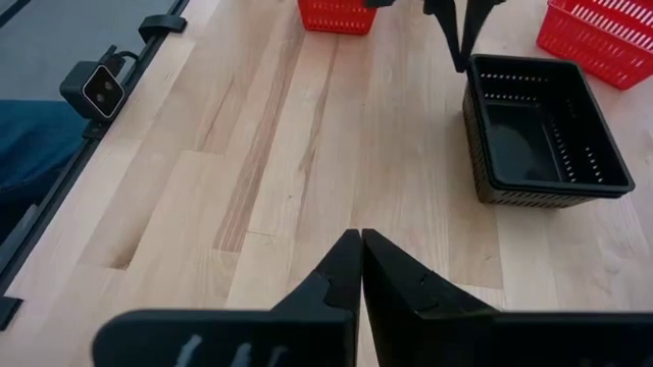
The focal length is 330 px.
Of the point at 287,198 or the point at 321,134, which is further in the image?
the point at 321,134

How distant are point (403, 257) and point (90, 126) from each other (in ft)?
1.304

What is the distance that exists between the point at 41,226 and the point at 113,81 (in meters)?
0.163

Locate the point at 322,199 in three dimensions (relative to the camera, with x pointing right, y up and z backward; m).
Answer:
(-0.005, -0.013, -0.321)

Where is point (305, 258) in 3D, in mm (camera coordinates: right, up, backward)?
(-20, -64, -292)

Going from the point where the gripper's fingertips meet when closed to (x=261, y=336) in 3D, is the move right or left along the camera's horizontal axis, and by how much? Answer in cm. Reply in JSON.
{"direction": "left", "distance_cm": 1.8}

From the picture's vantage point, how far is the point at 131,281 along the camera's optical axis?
10.94 inches

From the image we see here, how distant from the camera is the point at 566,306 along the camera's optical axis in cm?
27.6

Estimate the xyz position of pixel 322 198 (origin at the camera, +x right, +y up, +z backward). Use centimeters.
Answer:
(-0.5, -1.2, -32.2)

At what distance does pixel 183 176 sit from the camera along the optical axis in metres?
0.330

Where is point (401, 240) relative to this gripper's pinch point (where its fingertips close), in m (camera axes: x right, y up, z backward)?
(0.056, -0.031, -0.193)

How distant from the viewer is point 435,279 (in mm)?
70

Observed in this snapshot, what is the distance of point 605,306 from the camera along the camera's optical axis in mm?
277

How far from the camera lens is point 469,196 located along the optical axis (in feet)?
1.073

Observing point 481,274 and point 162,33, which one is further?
point 162,33

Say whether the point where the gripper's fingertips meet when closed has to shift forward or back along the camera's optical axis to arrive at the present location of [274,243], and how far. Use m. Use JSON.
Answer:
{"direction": "forward", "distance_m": 0.189}

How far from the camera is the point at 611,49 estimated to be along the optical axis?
38.1cm

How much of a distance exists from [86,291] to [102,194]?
9.4 cm

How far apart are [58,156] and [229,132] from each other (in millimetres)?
521

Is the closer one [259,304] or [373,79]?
[259,304]

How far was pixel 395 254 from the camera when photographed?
3.30 inches

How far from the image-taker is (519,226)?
1.023 feet

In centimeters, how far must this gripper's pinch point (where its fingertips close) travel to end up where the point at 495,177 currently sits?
20.9

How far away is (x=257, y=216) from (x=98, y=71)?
0.733ft

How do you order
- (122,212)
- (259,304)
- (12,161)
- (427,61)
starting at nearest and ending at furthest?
(259,304) → (122,212) → (427,61) → (12,161)

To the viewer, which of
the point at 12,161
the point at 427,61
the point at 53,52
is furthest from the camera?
the point at 53,52

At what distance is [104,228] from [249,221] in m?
0.133
